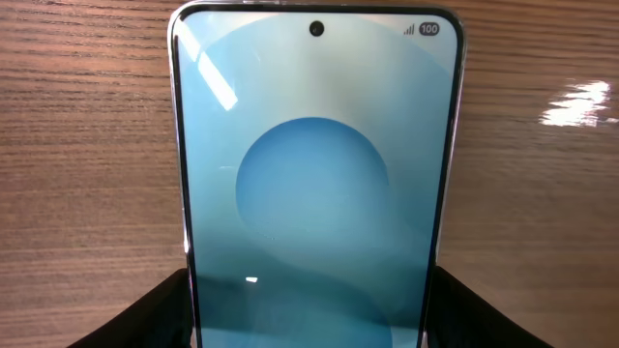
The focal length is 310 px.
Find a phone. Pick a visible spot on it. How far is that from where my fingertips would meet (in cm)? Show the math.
Where the fingertips would meet: pixel (307, 285), depth ≈ 9.5 cm
Phone: pixel (316, 85), depth ≈ 7.6 cm
Forward = object depth − fingertip depth = 7.6 − 9.5 = -1.9 cm
Right of the fingertips ≈ 0.2 cm
Down from the fingertips ≈ -5.5 cm
Total distance = √(forward² + right² + down²) = √((-1.9)² + 0.2² + (-5.5)²) = 5.8 cm
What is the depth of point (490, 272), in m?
0.141
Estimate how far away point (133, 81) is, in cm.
10.9
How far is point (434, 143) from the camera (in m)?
0.079
